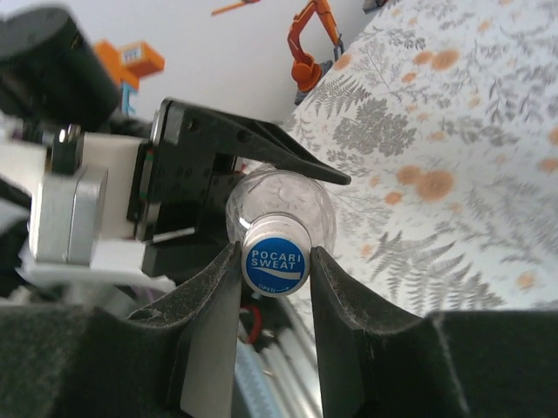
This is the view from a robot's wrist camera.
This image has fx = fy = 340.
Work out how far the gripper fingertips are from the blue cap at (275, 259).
1.1 centimeters
